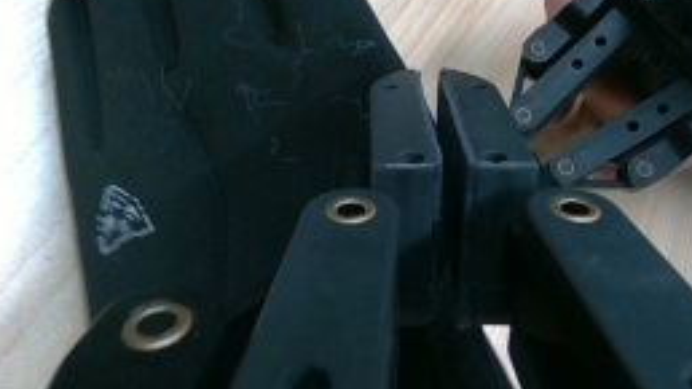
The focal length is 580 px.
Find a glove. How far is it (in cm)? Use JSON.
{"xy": [223, 52], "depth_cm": 17.8}
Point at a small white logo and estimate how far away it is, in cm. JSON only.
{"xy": [122, 218], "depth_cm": 14.6}
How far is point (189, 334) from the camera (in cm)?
5.8
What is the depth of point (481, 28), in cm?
27.8
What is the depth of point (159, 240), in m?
0.148
